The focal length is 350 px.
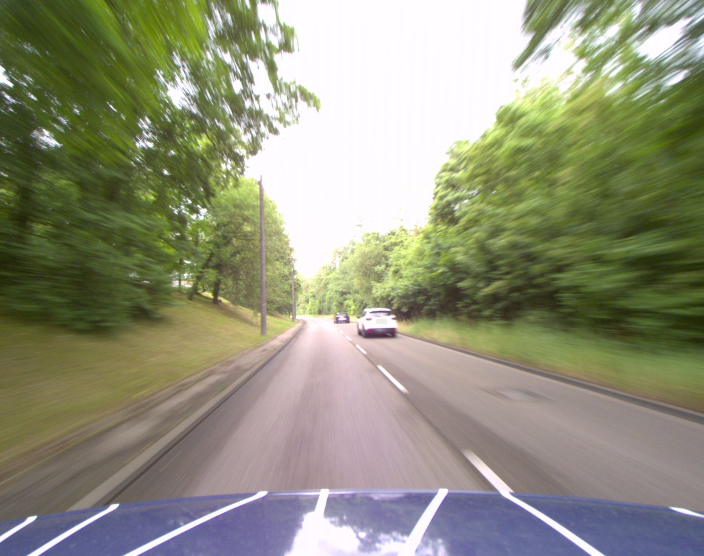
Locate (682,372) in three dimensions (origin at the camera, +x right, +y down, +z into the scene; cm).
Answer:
(488, 144, 550)

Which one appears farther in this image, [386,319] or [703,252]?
[386,319]

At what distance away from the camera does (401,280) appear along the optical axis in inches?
1070

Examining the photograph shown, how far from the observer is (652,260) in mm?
7536

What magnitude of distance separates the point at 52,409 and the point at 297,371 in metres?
5.85

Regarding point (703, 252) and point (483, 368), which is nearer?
point (703, 252)

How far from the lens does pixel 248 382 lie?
8048 mm

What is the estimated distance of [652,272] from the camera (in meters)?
8.34

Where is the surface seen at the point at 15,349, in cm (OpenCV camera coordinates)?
(-616, 129, 584)

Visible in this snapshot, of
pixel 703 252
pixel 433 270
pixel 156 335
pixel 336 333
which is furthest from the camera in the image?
pixel 336 333

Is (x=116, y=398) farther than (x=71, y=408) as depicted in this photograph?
Yes

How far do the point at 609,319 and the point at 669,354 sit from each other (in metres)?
1.52

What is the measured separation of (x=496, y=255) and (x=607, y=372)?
6944mm

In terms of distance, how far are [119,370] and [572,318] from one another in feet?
37.9

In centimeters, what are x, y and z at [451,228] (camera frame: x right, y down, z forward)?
(586, -288, 2208)

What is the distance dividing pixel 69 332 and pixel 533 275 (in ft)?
41.3

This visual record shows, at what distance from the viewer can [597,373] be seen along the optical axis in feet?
22.7

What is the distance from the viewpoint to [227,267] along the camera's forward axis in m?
26.9

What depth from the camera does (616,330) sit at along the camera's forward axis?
8.24 m

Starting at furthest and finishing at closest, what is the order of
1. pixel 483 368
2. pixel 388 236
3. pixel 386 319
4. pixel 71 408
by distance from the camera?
1. pixel 388 236
2. pixel 386 319
3. pixel 483 368
4. pixel 71 408

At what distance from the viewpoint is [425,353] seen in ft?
43.1

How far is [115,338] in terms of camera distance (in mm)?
8787

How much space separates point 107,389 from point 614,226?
1184cm
